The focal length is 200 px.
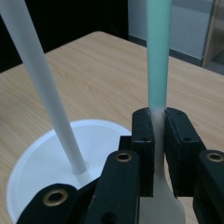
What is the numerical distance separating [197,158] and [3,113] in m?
0.460

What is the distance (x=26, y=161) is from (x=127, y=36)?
1.474 metres

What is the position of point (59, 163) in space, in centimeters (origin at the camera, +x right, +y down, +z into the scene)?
(-8.1, 8.1, 33.1)

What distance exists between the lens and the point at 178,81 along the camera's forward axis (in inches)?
18.35

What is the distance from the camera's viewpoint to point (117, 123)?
1.286ft

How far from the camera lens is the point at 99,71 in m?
0.532

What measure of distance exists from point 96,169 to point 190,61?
1566 millimetres

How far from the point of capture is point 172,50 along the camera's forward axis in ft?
5.623

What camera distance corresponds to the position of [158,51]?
84mm

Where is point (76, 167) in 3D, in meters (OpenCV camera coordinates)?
(-0.049, 0.080, 0.301)

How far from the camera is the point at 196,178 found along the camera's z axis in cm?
7.3

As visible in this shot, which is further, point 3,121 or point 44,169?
point 3,121

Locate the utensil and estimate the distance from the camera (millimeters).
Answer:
(158, 56), 85 millimeters

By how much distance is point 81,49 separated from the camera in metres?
0.629

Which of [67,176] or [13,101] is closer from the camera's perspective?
[67,176]

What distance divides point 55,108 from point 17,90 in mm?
332

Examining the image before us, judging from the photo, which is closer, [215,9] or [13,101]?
[13,101]

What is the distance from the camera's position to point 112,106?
43.1 centimetres
